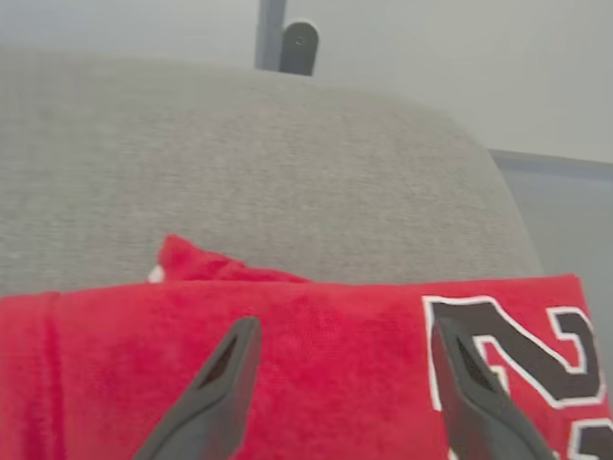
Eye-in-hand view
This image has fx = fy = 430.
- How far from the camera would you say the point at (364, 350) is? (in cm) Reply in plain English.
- The estimated depth of the point at (364, 350) from the camera is 16.6 centimeters.
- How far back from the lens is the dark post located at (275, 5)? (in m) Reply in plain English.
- The estimated depth of the dark post located at (275, 5) from the camera is 0.460 meters.
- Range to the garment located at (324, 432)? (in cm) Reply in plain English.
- The z-distance from the camera to the garment located at (324, 432) is 15.4 centimeters.
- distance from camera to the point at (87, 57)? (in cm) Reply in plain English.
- In this image, the depth of the point at (87, 57) is roughly 30.5 centimeters.
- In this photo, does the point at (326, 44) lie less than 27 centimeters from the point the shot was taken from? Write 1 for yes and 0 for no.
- 0
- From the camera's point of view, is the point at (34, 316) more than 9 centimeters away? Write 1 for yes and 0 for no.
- 1
